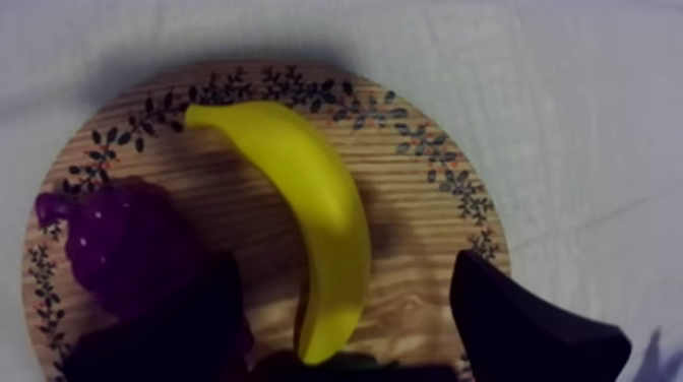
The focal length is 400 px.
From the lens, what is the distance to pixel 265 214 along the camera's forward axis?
0.218 metres

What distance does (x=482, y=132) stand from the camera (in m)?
0.248

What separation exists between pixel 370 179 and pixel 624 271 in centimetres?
25.9

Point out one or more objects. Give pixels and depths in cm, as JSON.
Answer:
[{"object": "grapes", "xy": [122, 245], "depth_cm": 15.9}, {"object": "banana", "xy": [315, 203], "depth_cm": 18.5}]

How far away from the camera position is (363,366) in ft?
0.777

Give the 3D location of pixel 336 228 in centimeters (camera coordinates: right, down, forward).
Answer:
(-0.2, 1.6, 18.7)

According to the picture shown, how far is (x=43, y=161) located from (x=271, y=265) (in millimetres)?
162

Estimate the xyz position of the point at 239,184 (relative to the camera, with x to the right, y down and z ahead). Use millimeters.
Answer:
(-56, -5, 213)

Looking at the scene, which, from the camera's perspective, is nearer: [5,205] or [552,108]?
[5,205]

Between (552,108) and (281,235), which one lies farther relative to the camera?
(552,108)

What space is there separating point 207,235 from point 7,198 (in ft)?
0.483

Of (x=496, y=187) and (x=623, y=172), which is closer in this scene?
(x=496, y=187)

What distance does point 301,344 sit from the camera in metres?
0.210

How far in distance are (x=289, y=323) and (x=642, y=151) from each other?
336 millimetres

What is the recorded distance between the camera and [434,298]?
0.799 feet

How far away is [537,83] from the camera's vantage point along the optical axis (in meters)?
0.256

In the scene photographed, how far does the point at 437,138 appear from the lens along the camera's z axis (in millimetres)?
232

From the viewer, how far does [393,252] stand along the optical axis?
23.6 centimetres
